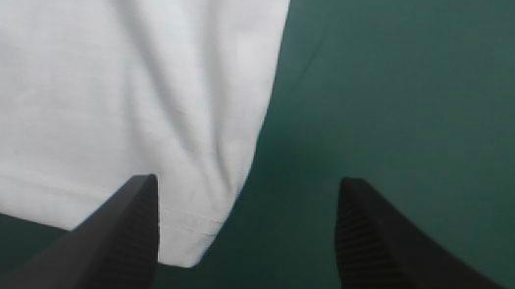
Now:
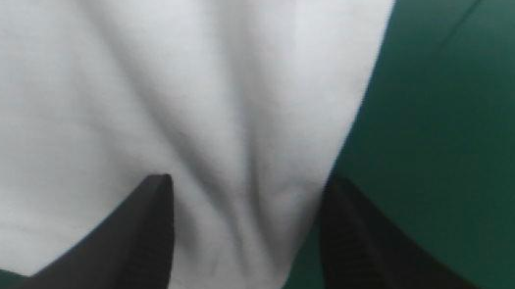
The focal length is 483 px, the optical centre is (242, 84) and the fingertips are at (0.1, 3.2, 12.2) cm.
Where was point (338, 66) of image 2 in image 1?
[259, 72]
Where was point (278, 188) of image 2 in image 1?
[230, 139]
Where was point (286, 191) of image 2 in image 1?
[235, 140]
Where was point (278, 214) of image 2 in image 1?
[230, 154]
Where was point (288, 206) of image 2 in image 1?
[236, 149]
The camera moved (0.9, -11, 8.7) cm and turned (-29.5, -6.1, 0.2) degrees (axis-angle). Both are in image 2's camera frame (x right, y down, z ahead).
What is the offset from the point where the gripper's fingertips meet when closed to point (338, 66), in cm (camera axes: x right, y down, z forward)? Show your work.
In image 1: (259, 72)
Lens distortion: small
With the camera's turn undone = (259, 72) rotated by (29.5, 6.1, -0.2) degrees = (319, -207)
Disparity in y = -207 − 66 = -273 px
Pixels from centre = -207 − 84 = -291 px
Depth = (focal length × move down − pixels from centre × move ahead) ÷ disparity = (483 × (-11) − (-291) × 8.7) ÷ (-273) = (-5313 − (-2531.7)) ÷ (-273) = -2781.3 ÷ (-273) = 10.2 cm
Right of the camera = (x − centre x) × depth ÷ focal length = (338 − 242) × 10.2 ÷ 483 = 2.0 cm
Down from the camera = (y − centre y) × depth ÷ focal length = (66 − 84) × 10.2 ÷ 483 = -0.4 cm
Offset = (right, down, depth) − fingertips = (2.0, -0.4, 10.2) − (0.1, 3.2, 12.2) = (1.9, -3.6, -2.0) cm
Would closing now pinch that exact spot? no
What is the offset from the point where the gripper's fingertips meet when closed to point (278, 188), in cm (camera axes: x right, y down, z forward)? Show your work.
In image 1: (230, 139)
Lens distortion: small
With the camera's turn undone = (230, 139) rotated by (29.5, 6.1, -0.2) degrees = (284, -122)
Disparity in y = -122 − 188 = -310 px
Pixels from centre = -122 − 84 = -206 px
Depth = (focal length × move down − pixels from centre × move ahead) ÷ disparity = (483 × (-11) − (-206) × 8.7) ÷ (-310) = (-5313 − (-1792.2)) ÷ (-310) = -3520.8 ÷ (-310) = 11.4 cm
Right of the camera = (x − centre x) × depth ÷ focal length = (278 − 242) × 11.4 ÷ 483 = 0.8 cm
Down from the camera = (y − centre y) × depth ÷ focal length = (188 − 84) × 11.4 ÷ 483 = 2.5 cm
Offset = (right, down, depth) − fingertips = (0.8, 2.5, 11.4) − (0.1, 3.2, 12.2) = (0.7, -0.7, -0.8) cm
Would closing now pinch that exact spot? maybe
